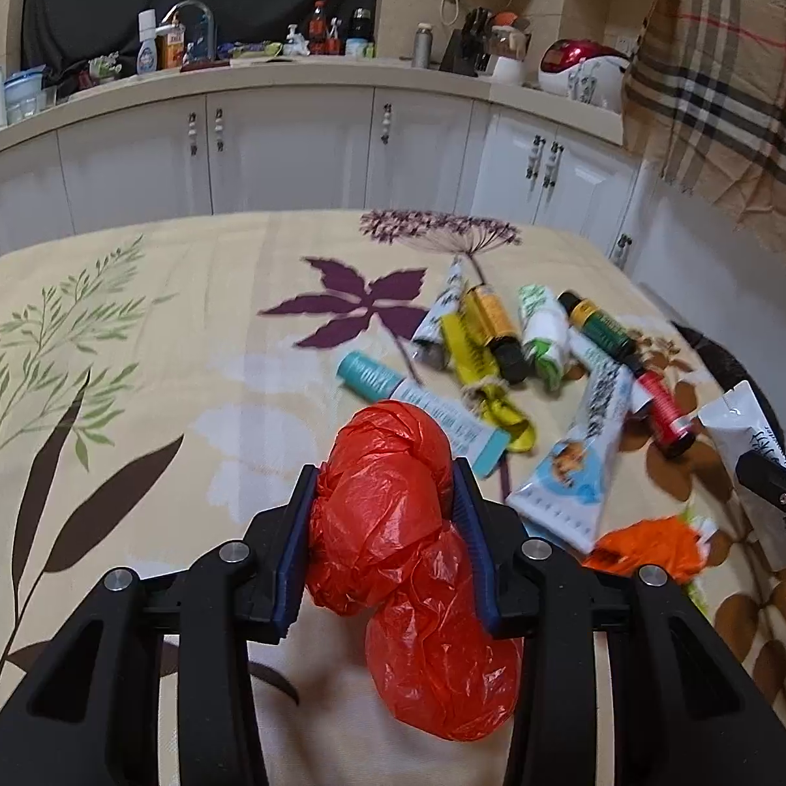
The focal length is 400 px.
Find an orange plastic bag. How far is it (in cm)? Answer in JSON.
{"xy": [666, 543], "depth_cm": 11.1}
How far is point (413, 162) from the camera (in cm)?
104.1
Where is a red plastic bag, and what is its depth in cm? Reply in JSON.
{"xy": [383, 484], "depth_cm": 9.4}
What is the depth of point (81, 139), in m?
0.679
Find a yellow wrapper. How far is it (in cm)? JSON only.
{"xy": [474, 363], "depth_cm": 20.7}
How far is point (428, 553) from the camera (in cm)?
8.3
